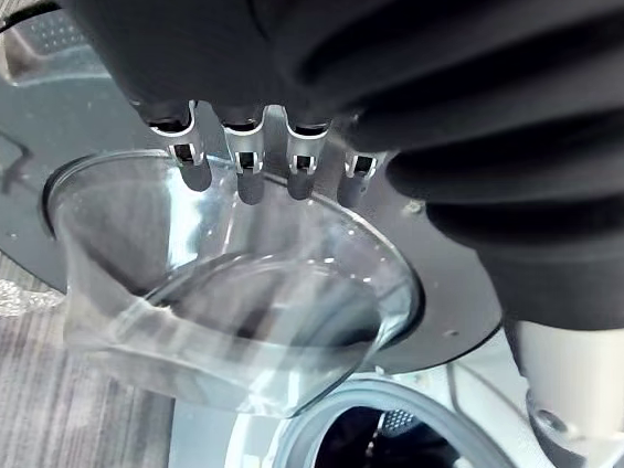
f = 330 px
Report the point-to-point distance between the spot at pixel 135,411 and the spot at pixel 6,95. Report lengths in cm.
62.9 cm
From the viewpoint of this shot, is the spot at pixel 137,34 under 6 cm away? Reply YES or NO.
NO
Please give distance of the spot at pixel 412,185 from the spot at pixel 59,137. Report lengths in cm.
20.5 cm
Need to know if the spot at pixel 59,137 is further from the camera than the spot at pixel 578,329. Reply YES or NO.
YES
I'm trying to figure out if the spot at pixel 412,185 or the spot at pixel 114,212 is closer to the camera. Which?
the spot at pixel 412,185
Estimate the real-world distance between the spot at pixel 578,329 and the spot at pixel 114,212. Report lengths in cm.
23.6 cm
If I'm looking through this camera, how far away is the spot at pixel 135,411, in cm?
62.9 cm
